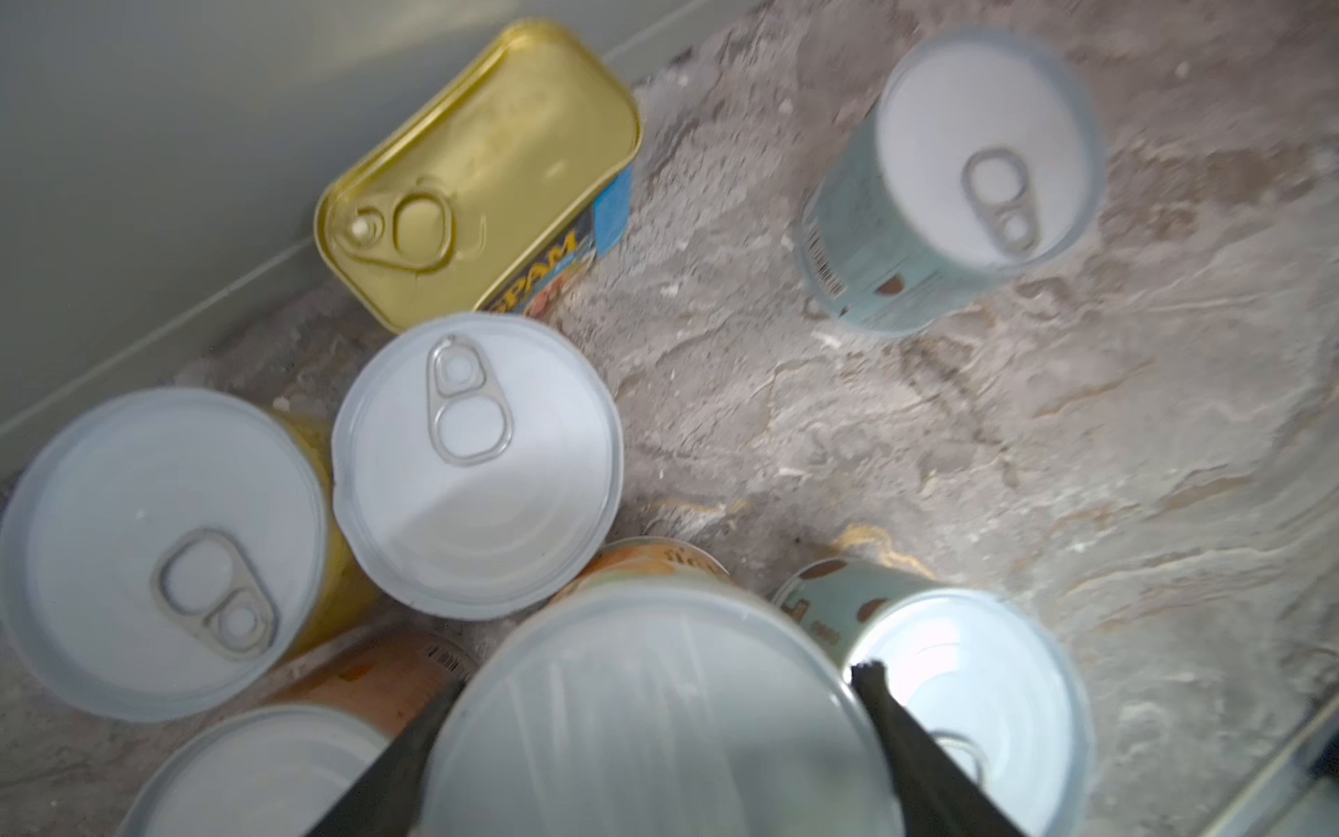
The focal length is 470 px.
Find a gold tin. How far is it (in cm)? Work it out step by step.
Pixel: (462, 204)
Endpoints: (364, 303), (616, 78)
Span in pixels = sqrt((616 - 364)^2 + (303 - 78)^2) = 338 px
True span: about 10.1 cm
Depth = focal length * true span / span in pixels = 470 * 10.1 / 338 = 14.0 cm
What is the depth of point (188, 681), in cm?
11.4
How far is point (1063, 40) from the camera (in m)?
0.22
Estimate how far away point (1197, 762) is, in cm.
19.2
